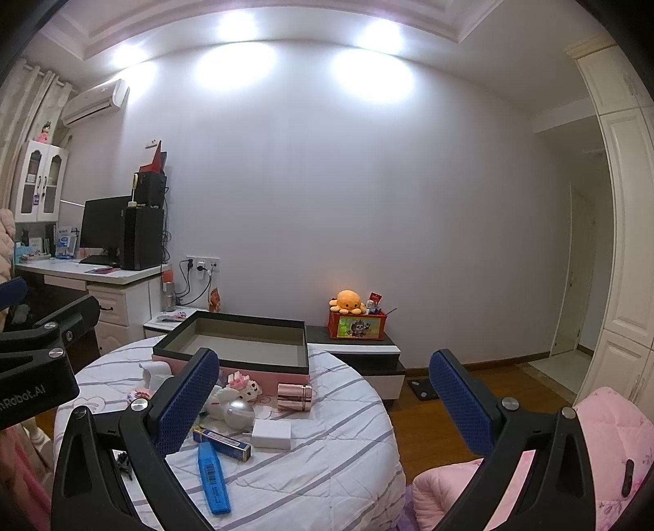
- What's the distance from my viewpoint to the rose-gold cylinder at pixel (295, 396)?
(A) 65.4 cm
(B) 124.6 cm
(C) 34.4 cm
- (C)
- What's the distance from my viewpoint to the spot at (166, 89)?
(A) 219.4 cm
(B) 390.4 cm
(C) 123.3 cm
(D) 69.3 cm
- (C)
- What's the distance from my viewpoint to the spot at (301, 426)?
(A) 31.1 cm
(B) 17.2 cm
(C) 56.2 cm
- (A)
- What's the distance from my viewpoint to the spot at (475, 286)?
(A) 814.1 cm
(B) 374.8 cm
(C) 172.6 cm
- (C)
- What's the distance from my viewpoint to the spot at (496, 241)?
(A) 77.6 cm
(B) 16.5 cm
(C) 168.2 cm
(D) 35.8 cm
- (C)
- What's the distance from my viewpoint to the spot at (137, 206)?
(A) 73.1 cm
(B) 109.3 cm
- (B)
